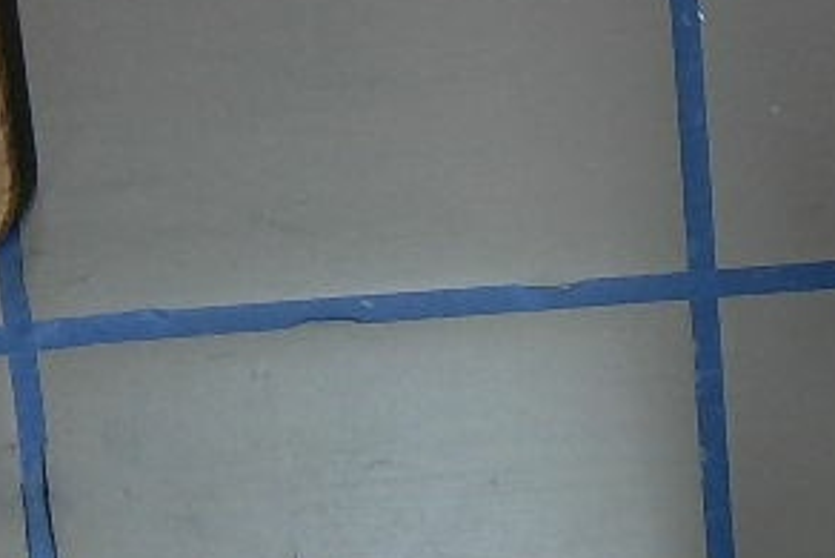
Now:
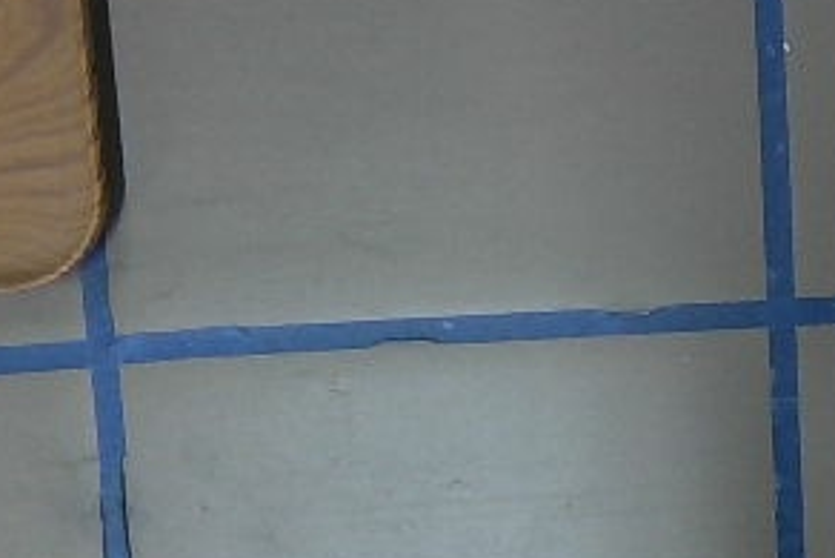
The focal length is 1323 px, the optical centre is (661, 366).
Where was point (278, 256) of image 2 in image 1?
[195, 237]
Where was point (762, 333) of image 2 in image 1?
[684, 305]
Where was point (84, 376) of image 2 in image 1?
[1, 363]
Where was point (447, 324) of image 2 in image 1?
[367, 303]
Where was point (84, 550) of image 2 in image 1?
[7, 539]
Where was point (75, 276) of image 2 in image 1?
out of view
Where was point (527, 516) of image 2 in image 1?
[453, 494]
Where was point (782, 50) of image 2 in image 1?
[697, 19]
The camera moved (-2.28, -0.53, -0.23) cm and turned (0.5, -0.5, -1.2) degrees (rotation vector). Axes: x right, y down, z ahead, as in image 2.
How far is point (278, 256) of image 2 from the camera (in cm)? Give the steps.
In image 1: (195, 237)
Lens distortion: small
With the camera's turn undone = (195, 237) rotated by (-0.5, 0.5, 1.2) degrees = (211, 239)
Shift in x = 211 - 278 = -67 px
Pixels from centre = 211 - 661 = -450 px
Depth = (focal length * move right - pixels from centre * move ahead) / shift = (1323 * (-2.28) - (-450) * (-0.23)) / (-67) = (-3016.44 - 103.5) / (-67) = -3119.94 / (-67) = 46.6 cm
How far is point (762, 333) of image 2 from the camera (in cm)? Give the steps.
In image 1: (684, 305)
Lens distortion: small
With the camera's turn undone = (684, 305) rotated by (-0.5, 0.5, 1.2) degrees = (697, 317)
Shift in x = 697 - 762 = -65 px
Pixels from centre = 697 - 661 = 36 px
Depth = (focal length * move right - pixels from centre * move ahead) / shift = (1323 * (-2.28) - 36 * (-0.23)) / (-65) = (-3016.44 - (-8.28)) / (-65) = -3008.16 / (-65) = 46.3 cm
